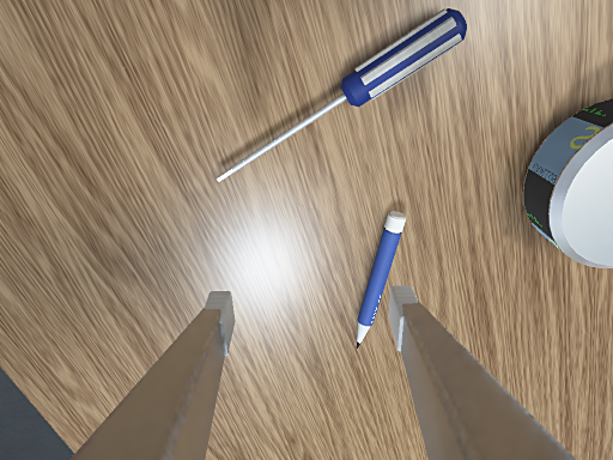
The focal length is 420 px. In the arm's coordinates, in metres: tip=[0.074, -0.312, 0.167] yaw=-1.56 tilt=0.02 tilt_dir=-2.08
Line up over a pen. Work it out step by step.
Pen: pixel (380, 272)
Where the gripper would land: (305, 212)
Gap right in the picture ≈ 0.044 m
Gap up in the picture ≈ -0.036 m
Picture right, in the arm's axes = (cos(yaw), sin(yaw)) = (cos(-1.56), sin(-1.56)) = (0.011, -1.000)
Picture up, in the arm's axes = (-sin(yaw), cos(yaw)) = (1.000, 0.011)
Move = gap right × picture right + gap up × picture up = 0.044 × (0.011, -1.000) + (-0.036) × (1.000, 0.011) = (-0.036, -0.044) m
Goal = tip + move = (0.074, -0.312) + (-0.036, -0.044) = (0.038, -0.356) m
Distance to move = √((-0.036)² + (-0.044)²) = 0.057 m
Already lined up (within 0.02 m)? 0.057 ≥ 0.02, so no
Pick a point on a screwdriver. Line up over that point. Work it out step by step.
Screwdriver: pixel (383, 71)
Where the gripper would land: (305, 212)
Gap right in the picture ≈ 0.038 m
Gap up in the picture ≈ 0.077 m
Picture right, in the arm's axes = (cos(yaw), sin(yaw)) = (cos(-1.56), sin(-1.56)) = (0.011, -1.000)
Picture up, in the arm's axes = (-sin(yaw), cos(yaw)) = (1.000, 0.011)
Move = gap right × picture right + gap up × picture up = 0.038 × (0.011, -1.000) + 0.077 × (1.000, 0.011) = (0.077, -0.037) m
Goal = tip + move = (0.074, -0.312) + (0.077, -0.037) = (0.151, -0.349) m
Distance to move = √(0.077² + (-0.037)²) = 0.085 m
Already lined up (within 0.02 m)? 0.085 ≥ 0.02, so no
